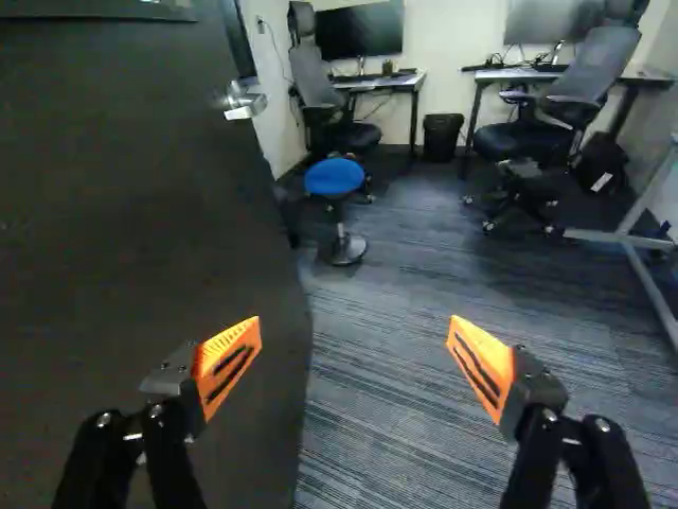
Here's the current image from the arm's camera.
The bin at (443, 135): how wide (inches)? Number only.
12.4

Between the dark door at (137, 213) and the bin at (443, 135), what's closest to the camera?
dark door

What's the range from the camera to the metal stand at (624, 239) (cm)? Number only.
136.5

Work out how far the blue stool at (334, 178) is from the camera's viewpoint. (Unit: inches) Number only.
50.0

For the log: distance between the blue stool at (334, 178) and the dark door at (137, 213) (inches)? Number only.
41.2

